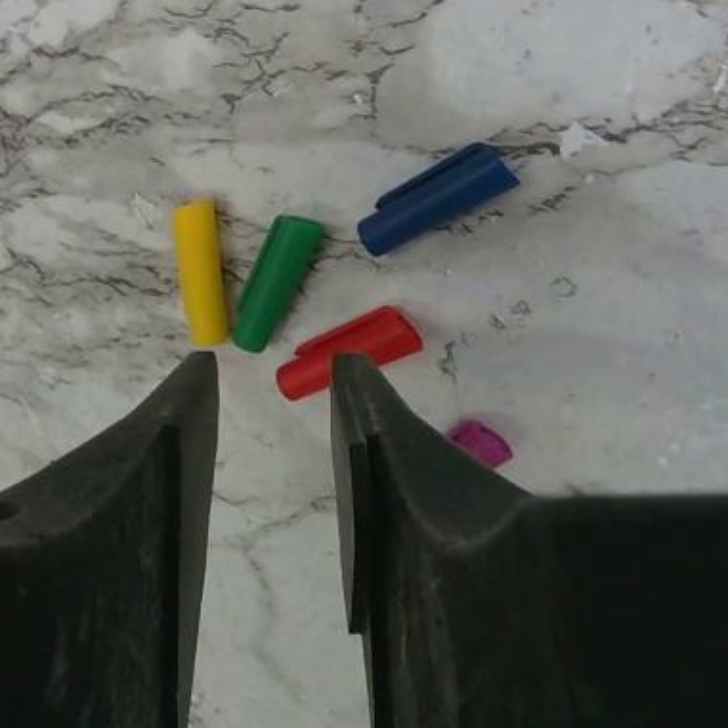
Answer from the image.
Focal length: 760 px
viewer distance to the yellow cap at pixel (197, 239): 21.1cm.
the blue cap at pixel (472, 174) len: 4.0cm.
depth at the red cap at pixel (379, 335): 20.0cm.
